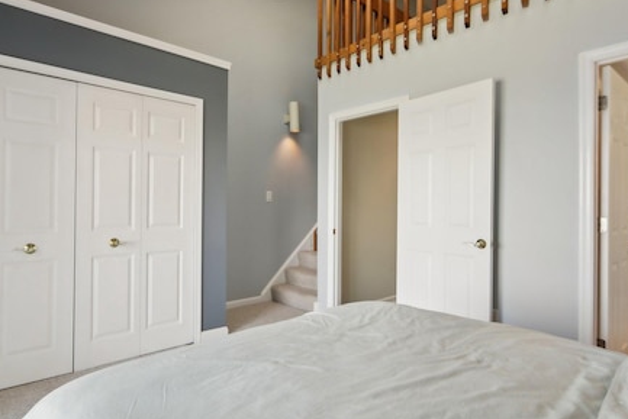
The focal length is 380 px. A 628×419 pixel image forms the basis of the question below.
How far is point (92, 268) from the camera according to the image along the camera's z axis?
8.11 ft

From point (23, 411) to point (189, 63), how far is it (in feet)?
8.49

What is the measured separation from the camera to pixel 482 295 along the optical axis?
262 cm

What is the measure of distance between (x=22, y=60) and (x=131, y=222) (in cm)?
120

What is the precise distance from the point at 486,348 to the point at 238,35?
4.27 meters

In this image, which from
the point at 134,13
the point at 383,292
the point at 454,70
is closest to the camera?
the point at 454,70

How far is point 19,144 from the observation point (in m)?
2.16

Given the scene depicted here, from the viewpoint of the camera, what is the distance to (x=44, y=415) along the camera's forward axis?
82 centimetres

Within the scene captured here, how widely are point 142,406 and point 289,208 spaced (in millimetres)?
4139

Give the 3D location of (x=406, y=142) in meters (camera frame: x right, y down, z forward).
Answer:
(0.71, -0.52, 3.08)

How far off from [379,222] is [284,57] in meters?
2.44

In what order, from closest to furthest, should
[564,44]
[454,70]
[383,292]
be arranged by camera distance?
[564,44] → [454,70] → [383,292]

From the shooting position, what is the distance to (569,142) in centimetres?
239

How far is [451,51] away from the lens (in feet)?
9.45

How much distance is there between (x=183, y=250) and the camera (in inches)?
117

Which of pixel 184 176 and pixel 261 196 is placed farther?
pixel 261 196

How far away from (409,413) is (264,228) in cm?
390

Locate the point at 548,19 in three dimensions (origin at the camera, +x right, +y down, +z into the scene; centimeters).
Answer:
(140, -115, 246)

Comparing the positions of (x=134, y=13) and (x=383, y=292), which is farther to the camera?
(x=383, y=292)

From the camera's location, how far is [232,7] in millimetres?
4364

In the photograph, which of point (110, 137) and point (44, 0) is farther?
point (44, 0)

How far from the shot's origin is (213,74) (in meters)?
3.18

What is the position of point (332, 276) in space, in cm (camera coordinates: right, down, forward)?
(16, 63, 361)
